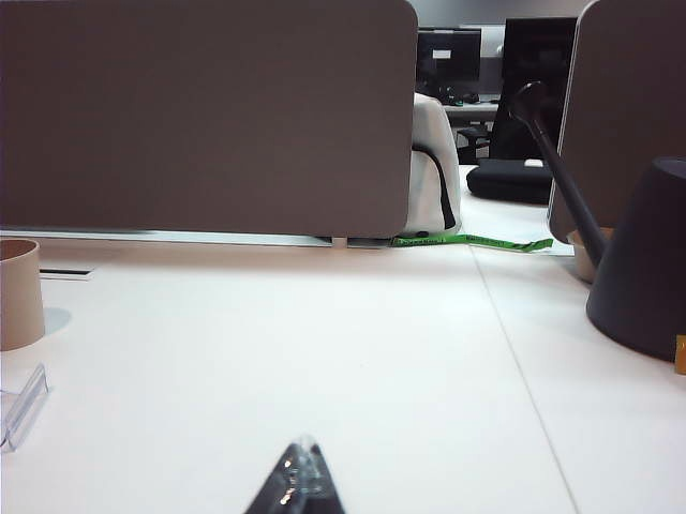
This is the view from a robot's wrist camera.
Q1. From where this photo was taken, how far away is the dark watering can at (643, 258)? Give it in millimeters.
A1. Its depth is about 462 mm.

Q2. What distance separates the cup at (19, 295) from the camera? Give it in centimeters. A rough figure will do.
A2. The cup at (19, 295) sits about 46 cm away.

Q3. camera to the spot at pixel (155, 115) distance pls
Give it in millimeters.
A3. Somewhere near 677 mm.

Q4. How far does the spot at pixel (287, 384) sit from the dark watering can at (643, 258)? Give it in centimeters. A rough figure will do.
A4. roughly 35 cm

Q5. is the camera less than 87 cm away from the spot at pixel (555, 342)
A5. Yes

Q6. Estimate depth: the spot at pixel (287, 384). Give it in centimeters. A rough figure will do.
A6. Approximately 42 cm.

